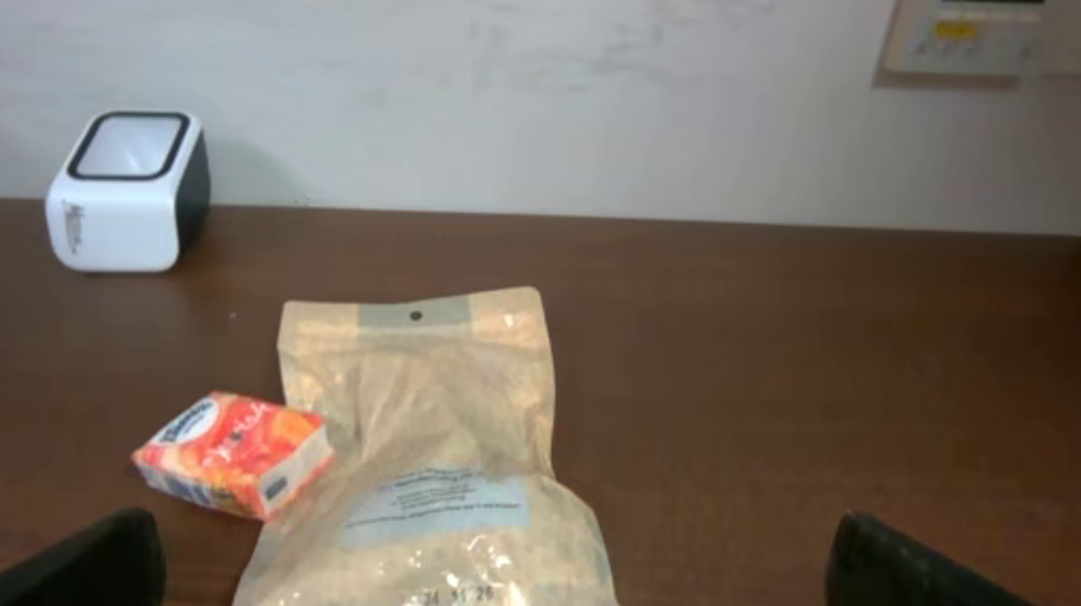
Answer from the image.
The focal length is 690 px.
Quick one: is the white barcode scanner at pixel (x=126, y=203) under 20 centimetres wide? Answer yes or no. yes
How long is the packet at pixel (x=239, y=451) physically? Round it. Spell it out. eight centimetres
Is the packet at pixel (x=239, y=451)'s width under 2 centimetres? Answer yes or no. no
